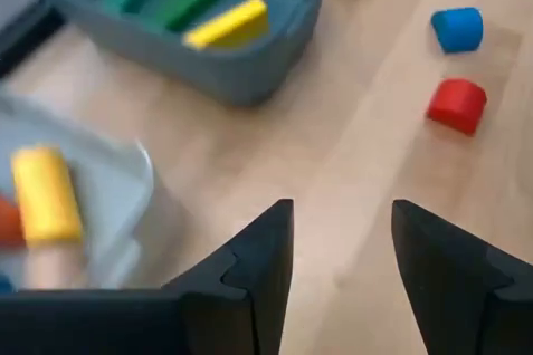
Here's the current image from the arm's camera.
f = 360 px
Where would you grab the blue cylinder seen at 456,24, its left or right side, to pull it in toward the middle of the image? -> Left
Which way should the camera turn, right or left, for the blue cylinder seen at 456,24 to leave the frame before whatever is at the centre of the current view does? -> Left
